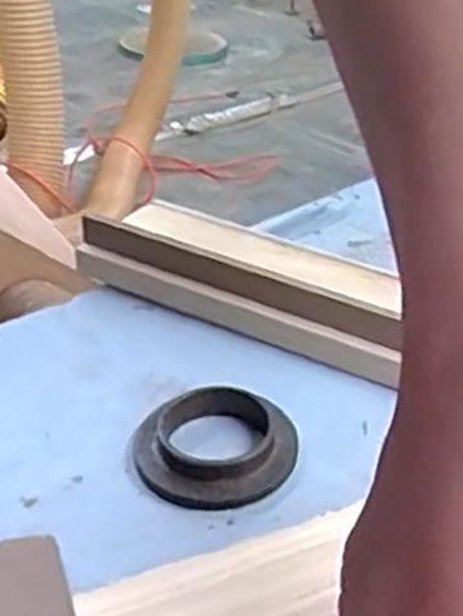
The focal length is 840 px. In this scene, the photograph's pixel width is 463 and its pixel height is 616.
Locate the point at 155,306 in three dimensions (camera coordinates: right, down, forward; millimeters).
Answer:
(-32, -1, 372)

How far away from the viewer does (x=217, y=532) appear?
0.268 meters

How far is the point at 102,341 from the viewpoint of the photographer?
0.357 meters

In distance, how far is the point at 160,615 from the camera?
0.240 meters

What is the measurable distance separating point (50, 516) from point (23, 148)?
1907 millimetres

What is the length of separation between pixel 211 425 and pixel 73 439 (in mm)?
48

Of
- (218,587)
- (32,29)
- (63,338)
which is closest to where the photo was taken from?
(218,587)

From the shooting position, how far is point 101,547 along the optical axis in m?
0.264

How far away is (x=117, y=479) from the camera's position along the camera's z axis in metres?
0.287

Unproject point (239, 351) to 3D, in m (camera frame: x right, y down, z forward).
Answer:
(0.004, 0.017, 0.348)

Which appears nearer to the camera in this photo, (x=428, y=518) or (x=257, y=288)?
(x=428, y=518)

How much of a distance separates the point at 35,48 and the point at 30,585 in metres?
1.944

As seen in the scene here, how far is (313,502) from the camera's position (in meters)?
0.277

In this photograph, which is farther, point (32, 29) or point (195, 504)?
point (32, 29)

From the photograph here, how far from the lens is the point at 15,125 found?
207.8 cm

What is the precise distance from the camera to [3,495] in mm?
284

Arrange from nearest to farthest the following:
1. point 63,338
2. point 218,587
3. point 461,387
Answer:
point 461,387 → point 218,587 → point 63,338

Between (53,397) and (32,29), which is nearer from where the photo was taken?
(53,397)

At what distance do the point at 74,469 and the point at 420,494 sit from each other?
0.187m

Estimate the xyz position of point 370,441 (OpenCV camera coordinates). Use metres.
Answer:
(0.050, 0.047, 0.300)

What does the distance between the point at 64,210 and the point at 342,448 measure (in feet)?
5.689

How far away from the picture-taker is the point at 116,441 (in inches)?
11.89

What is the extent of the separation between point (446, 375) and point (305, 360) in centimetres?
21.7
